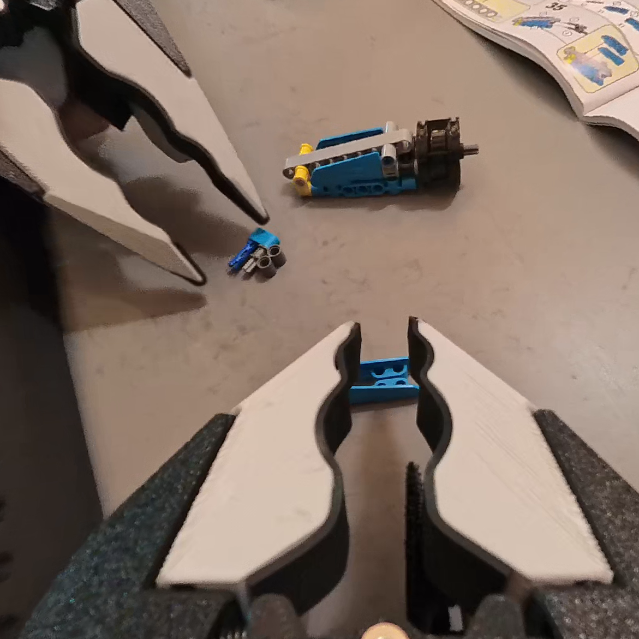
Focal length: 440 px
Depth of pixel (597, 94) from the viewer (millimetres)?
231 millimetres
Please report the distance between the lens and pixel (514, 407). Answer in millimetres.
88 millimetres
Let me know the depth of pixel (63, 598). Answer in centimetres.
6.3 centimetres
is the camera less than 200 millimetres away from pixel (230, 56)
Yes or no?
no
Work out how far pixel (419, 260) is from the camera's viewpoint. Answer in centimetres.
21.5 centimetres
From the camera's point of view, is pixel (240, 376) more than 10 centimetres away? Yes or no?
yes
